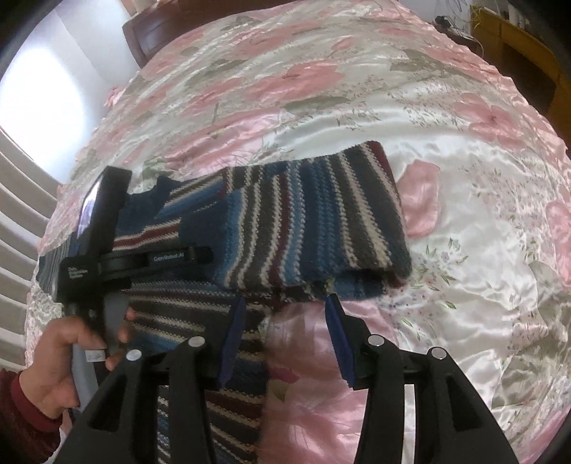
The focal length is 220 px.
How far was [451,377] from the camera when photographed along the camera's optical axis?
0.050 m

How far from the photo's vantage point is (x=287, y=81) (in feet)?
1.187

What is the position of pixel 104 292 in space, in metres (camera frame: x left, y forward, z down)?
(0.131, 0.116, 0.035)

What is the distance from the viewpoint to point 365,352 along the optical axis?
0.072 m

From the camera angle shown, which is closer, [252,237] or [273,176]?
[252,237]

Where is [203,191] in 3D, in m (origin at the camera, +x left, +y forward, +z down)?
(0.117, 0.293, -0.074)

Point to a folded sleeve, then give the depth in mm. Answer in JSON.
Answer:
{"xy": [314, 221], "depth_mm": 195}

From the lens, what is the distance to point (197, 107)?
17.26 inches

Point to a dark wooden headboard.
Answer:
[153,32]

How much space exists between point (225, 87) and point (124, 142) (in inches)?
14.21

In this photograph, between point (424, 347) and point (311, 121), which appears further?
point (311, 121)

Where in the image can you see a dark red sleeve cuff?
(21, 420)

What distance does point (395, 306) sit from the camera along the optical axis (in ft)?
0.512

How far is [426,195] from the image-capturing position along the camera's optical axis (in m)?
0.182

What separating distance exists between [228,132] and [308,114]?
5.22 inches

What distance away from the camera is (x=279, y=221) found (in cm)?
21.5

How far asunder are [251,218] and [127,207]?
0.302 meters

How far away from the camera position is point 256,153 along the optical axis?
29.0 centimetres

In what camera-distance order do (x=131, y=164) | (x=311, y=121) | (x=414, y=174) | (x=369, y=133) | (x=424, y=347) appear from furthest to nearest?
1. (x=131, y=164)
2. (x=311, y=121)
3. (x=369, y=133)
4. (x=414, y=174)
5. (x=424, y=347)

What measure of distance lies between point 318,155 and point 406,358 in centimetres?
23.6
